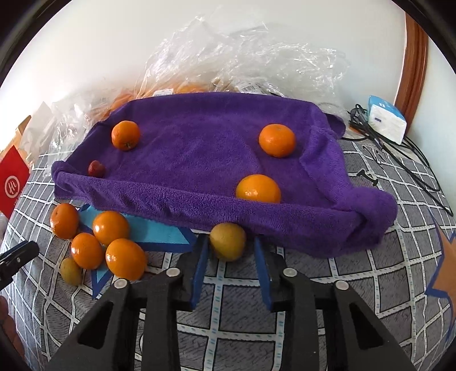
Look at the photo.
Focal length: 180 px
Between the yellow fruit seen at [227, 237] and the small dark red fruit seen at [97, 170], the object deeper in the scene is the small dark red fruit.
The depth of the small orange fruit seen at [278, 139] is 17 cm.
Measured from the camera, the purple towel is 20 cm away.
